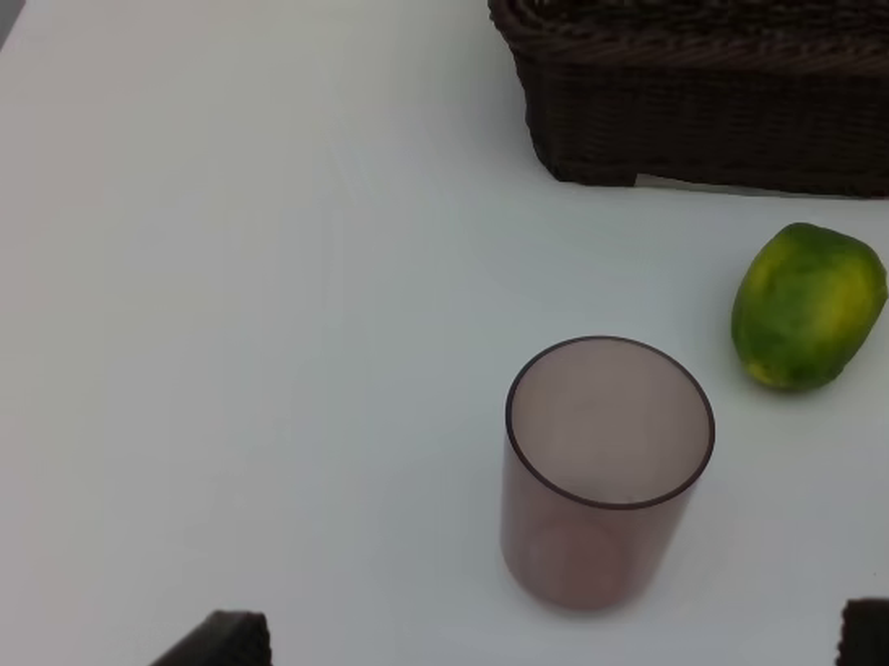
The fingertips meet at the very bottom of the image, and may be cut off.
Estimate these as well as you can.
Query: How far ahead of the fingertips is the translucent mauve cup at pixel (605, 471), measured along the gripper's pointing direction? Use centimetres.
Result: 24 centimetres
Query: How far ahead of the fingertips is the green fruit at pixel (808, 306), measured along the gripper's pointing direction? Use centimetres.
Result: 31 centimetres
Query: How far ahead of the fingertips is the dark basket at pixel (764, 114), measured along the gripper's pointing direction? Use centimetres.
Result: 40 centimetres
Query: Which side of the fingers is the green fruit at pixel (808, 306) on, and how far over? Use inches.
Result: 5 inches right
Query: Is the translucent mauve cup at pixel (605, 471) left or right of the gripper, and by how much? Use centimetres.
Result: 3 centimetres right
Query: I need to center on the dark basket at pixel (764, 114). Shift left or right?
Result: right
